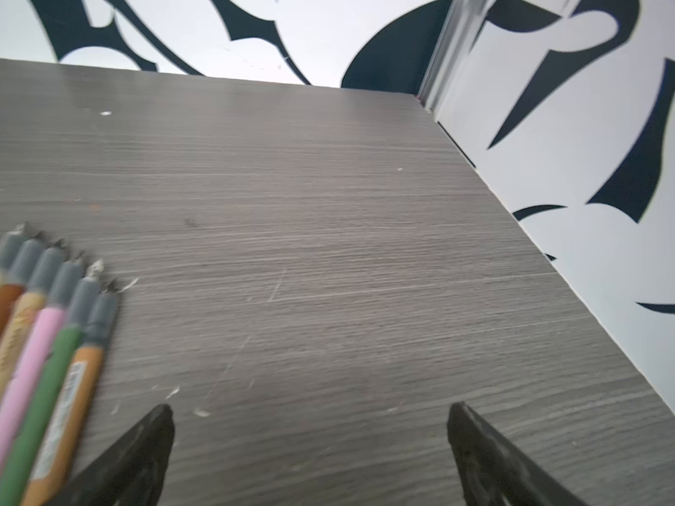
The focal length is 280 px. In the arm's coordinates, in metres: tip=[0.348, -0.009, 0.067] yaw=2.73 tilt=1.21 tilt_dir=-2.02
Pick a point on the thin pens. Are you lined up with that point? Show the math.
Thin pens: pixel (14, 350)
Going straight down, the gripper lands at: (307, 453)
Gap right in the image ≈ -0.147 m
Gap up in the image ≈ 0.034 m
Image right, in the arm's axes = (cos(yaw), sin(yaw)) = (cos(2.73), sin(2.73)) = (-0.916, 0.400)
Image up, in the arm's axes = (-sin(yaw), cos(yaw)) = (-0.400, -0.916)
Move = gap right · image right + gap up · image up = -0.147 · (-0.916, 0.400) + 0.034 · (-0.400, -0.916) = (0.121, -0.090) m
Target = tip + move = (0.348, -0.009) + (0.121, -0.090) = (0.469, -0.099) m
Distance to move = √(0.121² + (-0.090)²) = 0.151 m
Lined up (within 0.02 m)? 0.151 ≥ 0.02, so no
